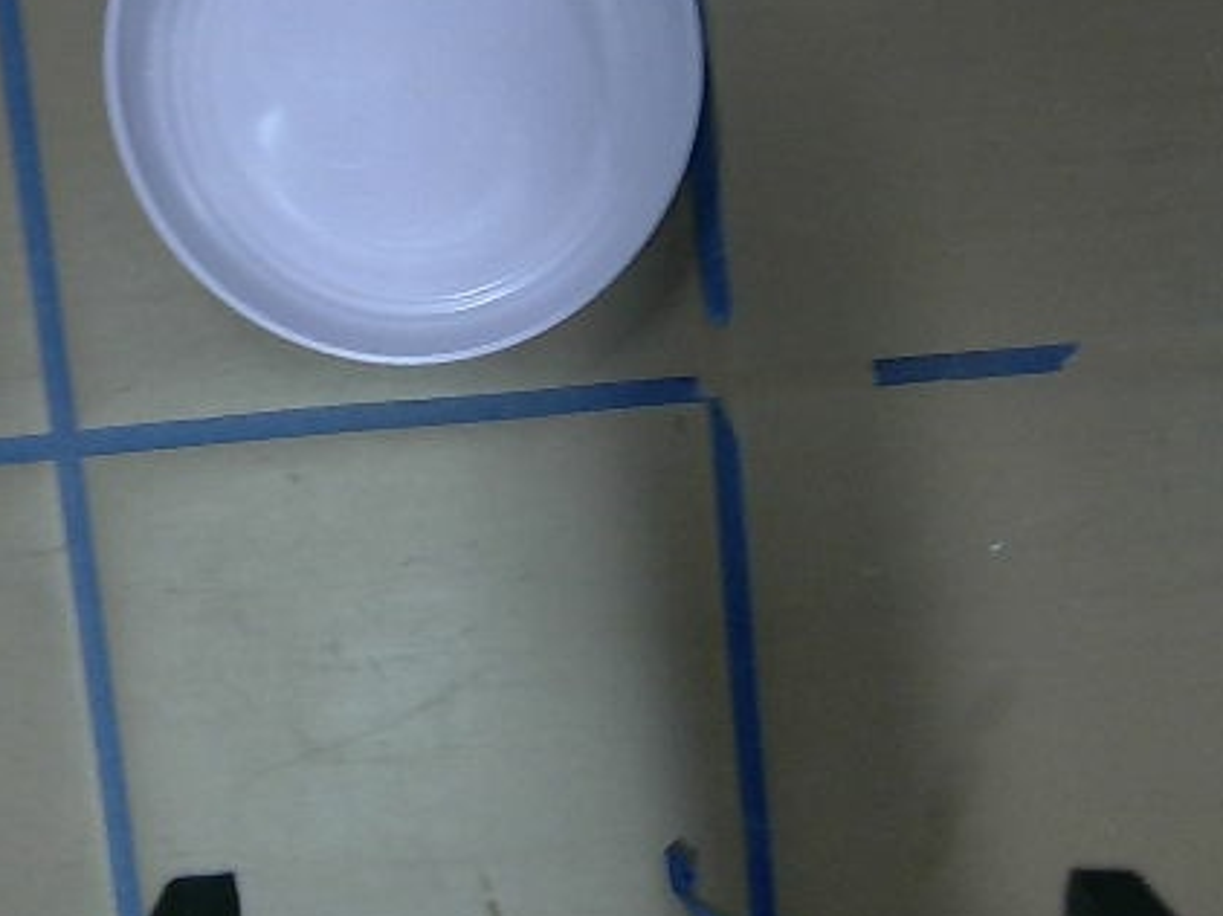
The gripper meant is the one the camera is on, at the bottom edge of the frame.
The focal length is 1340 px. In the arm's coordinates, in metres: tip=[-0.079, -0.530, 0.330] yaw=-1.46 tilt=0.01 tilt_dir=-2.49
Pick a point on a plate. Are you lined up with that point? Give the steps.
Plate: at (404, 36)
Where the gripper would land: (586, 459)
Gap right in the picture ≈ -0.064 m
Gap up in the picture ≈ 0.151 m
Picture right, in the arm's axes = (cos(yaw), sin(yaw)) = (cos(-1.46), sin(-1.46)) = (0.111, -0.994)
Picture up, in the arm's axes = (-sin(yaw), cos(yaw)) = (0.994, 0.111)
Move = gap right * picture right + gap up * picture up = -0.064 * (0.111, -0.994) + 0.151 * (0.994, 0.111) = (0.143, 0.080) m
Target = tip + move = (-0.079, -0.530) + (0.143, 0.080) = (0.064, -0.450) m
Length of the move = sqrt(0.143^2 + 0.080^2) = 0.164 m
Lined up (within 0.02 m)? 0.164 >= 0.02, so no
